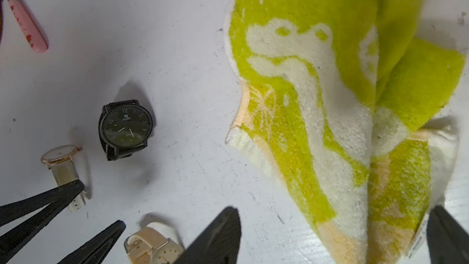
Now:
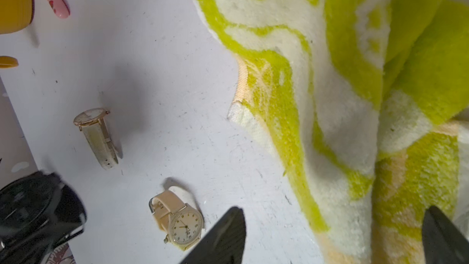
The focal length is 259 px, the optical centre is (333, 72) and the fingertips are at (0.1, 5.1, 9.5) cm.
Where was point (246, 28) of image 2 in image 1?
[265, 57]
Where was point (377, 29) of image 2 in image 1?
[372, 56]
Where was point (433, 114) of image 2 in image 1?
[409, 123]
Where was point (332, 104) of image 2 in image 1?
[341, 110]
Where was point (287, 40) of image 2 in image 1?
[295, 68]
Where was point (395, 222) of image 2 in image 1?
[384, 216]
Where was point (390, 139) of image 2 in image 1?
[377, 145]
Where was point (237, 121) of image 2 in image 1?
[234, 145]
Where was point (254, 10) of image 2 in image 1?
[276, 44]
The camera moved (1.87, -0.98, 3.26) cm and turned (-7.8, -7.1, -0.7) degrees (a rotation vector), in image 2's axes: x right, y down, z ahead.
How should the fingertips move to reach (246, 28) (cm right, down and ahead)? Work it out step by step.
Match in image 1: (265, 57)
Lens distortion: small
With the camera's turn undone = (265, 57) rotated by (7.8, 7.1, 0.7) degrees = (298, 21)
Shift in x = 298 - 246 = 52 px
Pixels from centre = 298 - 333 = -35 px
Depth = (focal length × move right - pixels from centre × move ahead) / shift = (259 × 1.87 - (-35) × 3.26) / 52 = (484.33 - (-114.1)) / 52 = 598.43 / 52 = 11.5 cm
Right of the camera ≈ -3.9 cm
Down from the camera ≈ -1.8 cm
Offset = (right, down, depth) - fingertips = (-3.9, -1.8, 11.5) - (0.1, 5.1, 9.5) = (-4.0, -6.9, 2.0) cm
Between the fingers? no
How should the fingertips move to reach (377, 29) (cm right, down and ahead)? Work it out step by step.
Match in image 1: (372, 56)
Lens distortion: small
With the camera's turn undone = (372, 56) rotated by (7.8, 7.1, 0.7) degrees = (407, 20)
Shift in x = 407 - 377 = 30 px
Pixels from centre = 407 - 333 = 74 px
Depth = (focal length × move right - pixels from centre × move ahead) / shift = (259 × 1.87 - 74 × 3.26) / 30 = (484.33 - 241.24) / 30 = 243.09 / 30 = 8.1 cm
Right of the camera = (x - centre x) × depth / focal length = (377 - 333) × 8.1 / 259 = 1.4 cm
Down from the camera = (y - centre y) × depth / focal length = (29 - 72) × 8.1 / 259 = -1.3 cm
Offset = (right, down, depth) - fingertips = (1.4, -1.3, 8.1) - (0.1, 5.1, 9.5) = (1.3, -6.4, -1.4) cm
Between the fingers? no
